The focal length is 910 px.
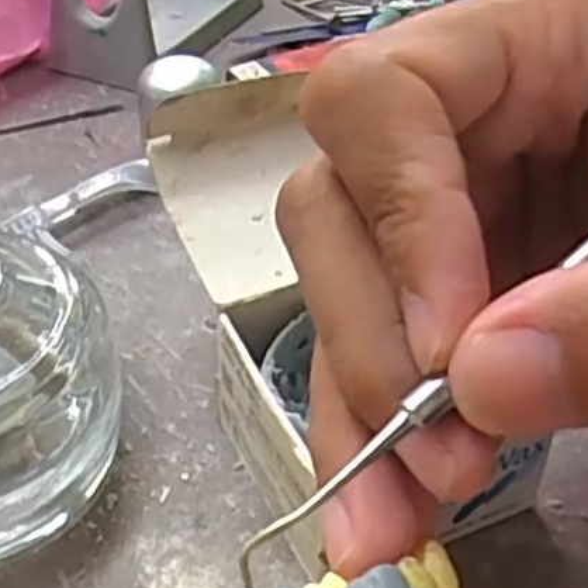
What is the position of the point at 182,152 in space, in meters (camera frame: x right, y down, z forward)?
(-0.029, -0.036, 0.228)

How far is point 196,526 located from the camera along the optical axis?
0.674 ft

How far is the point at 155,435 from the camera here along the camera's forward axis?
224 millimetres

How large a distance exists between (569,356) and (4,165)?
0.242 m

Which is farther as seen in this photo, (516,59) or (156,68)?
(156,68)

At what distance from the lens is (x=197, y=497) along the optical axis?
0.692 ft

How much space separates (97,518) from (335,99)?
0.119 metres

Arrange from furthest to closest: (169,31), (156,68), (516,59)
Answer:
1. (169,31)
2. (156,68)
3. (516,59)

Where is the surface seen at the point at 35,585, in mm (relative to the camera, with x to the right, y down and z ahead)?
(-55, 62, 192)

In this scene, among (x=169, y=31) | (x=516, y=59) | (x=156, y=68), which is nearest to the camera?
(x=516, y=59)

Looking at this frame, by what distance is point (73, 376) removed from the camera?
0.195 meters

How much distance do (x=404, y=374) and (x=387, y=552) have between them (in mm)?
26

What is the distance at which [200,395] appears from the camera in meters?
0.233

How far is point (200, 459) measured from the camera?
0.718 ft

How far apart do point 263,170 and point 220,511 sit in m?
0.085

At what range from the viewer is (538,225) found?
0.578 ft

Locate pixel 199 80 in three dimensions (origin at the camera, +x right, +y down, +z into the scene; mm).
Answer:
(-33, -74, 309)

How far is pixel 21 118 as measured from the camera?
337mm

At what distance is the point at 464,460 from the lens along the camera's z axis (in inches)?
5.09

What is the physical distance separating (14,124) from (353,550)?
249mm
